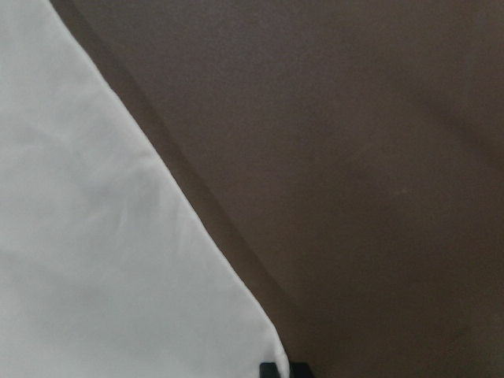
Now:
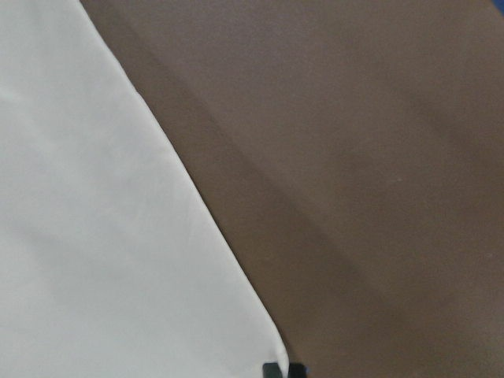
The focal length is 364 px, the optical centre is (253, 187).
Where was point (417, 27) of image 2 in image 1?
[421, 19]
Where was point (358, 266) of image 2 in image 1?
[357, 292]
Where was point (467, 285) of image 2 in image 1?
[484, 314]
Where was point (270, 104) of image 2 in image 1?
[255, 105]
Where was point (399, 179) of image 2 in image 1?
[403, 190]
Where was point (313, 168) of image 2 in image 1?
[305, 178]
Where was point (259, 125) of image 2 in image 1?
[243, 129]
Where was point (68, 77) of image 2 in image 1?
[29, 76]
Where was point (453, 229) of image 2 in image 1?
[467, 249]
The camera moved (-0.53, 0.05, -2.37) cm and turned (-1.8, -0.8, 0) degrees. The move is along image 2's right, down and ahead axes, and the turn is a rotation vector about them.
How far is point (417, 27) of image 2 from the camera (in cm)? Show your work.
Match in image 1: (421, 19)
Lens distortion: small
With the camera's turn undone = (421, 19) rotated by (1.8, 0.8, 0) degrees = (430, 4)
Shift in y = 4 - 27 = -23 px
Pixels from centre = 4 - 187 = -183 px
Depth = (focal length · move down - pixels from centre · move ahead) / shift = (364 · 0.05 - (-183) · (-2.37)) / (-23) = (18.2 - 433.71) / (-23) = -415.51 / (-23) = 18.1 cm
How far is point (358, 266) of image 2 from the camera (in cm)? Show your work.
Match in image 1: (357, 292)
Lens distortion: small
With the camera's turn undone = (357, 292) rotated by (1.8, 0.8, 0) degrees = (362, 280)
Shift in y = 280 - 266 = 14 px
Pixels from centre = 280 - 187 = 93 px
Depth = (focal length · move down - pixels from centre · move ahead) / shift = (364 · 0.05 - 93 · (-2.37)) / 14 = (18.2 - (-220.41)) / 14 = 238.61 / 14 = 17.0 cm
